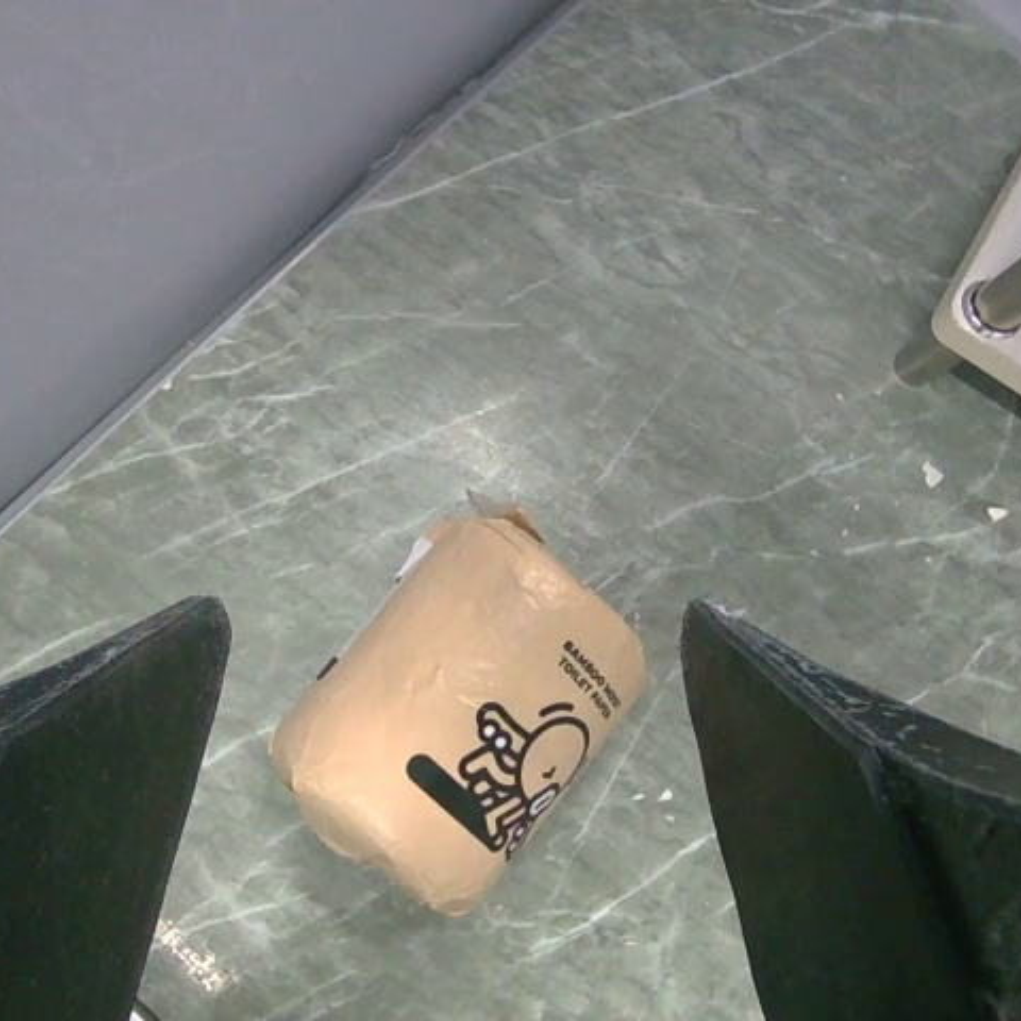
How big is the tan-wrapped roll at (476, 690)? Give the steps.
Physical span: about 12.2 cm
Edge pixels: (347, 854), (569, 573)
Apparent span = sqrt((569 - 347)^2 + (854 - 573)^2) = 358 px
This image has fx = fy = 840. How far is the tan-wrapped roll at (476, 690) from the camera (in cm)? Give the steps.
Distance from the camera = focal length * physical span / apparent span = 840 * 12.2 / 358 = 28.6 cm
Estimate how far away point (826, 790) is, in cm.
9.6
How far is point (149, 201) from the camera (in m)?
0.341
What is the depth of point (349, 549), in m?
0.398
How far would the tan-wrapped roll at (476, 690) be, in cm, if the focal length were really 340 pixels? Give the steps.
Distance from the camera = focal length * physical span / apparent span = 340 * 12.2 / 358 = 11.6 cm
